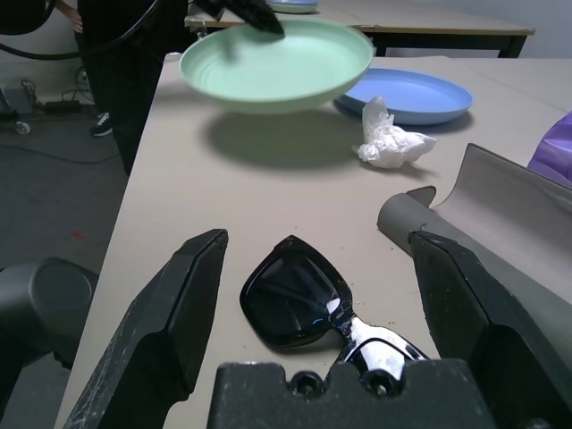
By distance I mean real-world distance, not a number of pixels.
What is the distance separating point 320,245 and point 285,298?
6.4 cm

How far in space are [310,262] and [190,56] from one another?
0.883 feet

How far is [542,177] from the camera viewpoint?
0.22 m

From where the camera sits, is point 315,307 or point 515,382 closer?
point 515,382

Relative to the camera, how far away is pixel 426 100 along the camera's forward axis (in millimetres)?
485

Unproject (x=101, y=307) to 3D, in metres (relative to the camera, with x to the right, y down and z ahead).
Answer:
(-0.095, 0.050, 0.181)

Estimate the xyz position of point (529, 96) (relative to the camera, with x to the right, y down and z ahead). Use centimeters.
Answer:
(39.1, -18.5, 55.6)

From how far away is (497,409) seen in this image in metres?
0.07

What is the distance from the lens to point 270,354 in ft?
0.55

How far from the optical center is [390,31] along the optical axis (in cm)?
111.3

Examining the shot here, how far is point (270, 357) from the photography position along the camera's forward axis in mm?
167

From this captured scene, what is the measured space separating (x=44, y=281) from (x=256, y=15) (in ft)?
1.15

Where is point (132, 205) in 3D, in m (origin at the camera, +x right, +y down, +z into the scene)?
(-0.110, -0.005, 0.254)

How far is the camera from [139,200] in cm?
26.1

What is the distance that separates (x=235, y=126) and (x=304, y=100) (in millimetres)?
112

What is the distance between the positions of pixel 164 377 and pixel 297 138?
31.6 cm

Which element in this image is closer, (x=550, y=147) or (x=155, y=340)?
(x=155, y=340)

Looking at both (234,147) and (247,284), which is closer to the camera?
(247,284)

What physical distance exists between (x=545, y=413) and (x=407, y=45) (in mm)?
1305

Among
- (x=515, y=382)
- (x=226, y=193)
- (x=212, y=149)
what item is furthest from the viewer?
(x=212, y=149)

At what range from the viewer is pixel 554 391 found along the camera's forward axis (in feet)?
0.20

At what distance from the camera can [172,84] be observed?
48.1cm

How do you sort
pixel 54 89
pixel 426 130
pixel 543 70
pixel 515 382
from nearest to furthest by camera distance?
pixel 515 382 < pixel 426 130 < pixel 543 70 < pixel 54 89
